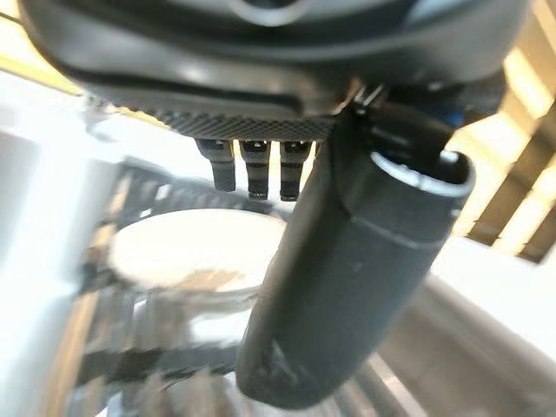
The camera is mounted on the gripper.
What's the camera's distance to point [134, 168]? 31.1 centimetres
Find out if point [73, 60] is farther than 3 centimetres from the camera Yes
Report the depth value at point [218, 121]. 6.9 centimetres
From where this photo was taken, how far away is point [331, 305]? 6.2 centimetres
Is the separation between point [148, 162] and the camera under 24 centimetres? No
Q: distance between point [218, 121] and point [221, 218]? 27.4 centimetres
